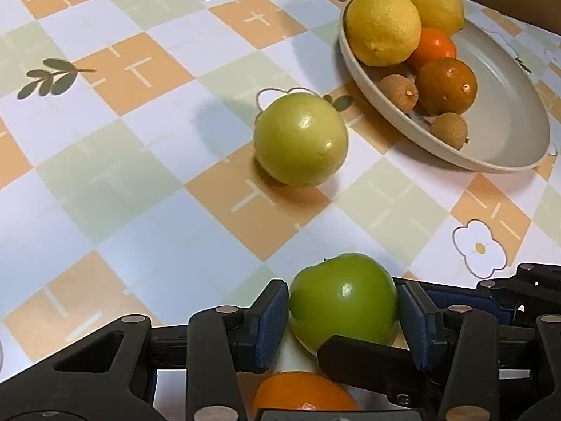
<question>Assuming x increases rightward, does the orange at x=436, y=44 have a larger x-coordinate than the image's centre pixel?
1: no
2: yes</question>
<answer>2</answer>
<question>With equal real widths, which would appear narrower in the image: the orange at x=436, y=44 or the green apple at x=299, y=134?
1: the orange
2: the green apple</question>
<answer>1</answer>
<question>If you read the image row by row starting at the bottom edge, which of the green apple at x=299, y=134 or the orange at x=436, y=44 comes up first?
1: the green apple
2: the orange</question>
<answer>1</answer>
